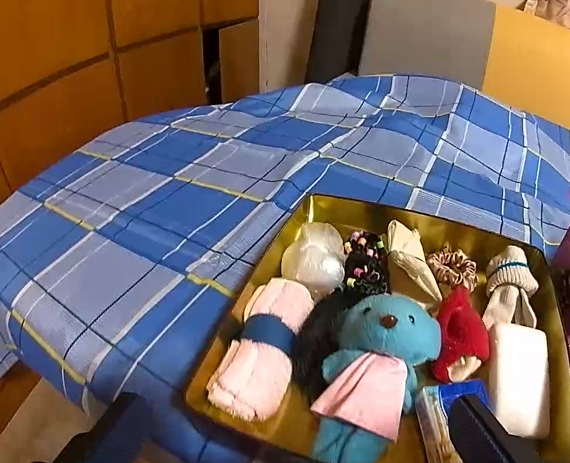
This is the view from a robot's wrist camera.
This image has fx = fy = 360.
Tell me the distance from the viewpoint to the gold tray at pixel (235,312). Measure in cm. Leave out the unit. 27.5
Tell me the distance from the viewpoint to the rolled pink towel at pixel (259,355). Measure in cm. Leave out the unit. 24.5
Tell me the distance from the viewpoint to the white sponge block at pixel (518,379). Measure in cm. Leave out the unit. 22.5
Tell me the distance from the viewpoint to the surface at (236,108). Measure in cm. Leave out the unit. 80.9
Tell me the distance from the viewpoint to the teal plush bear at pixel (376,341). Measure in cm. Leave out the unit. 23.4
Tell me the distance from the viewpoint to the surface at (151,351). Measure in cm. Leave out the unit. 29.1
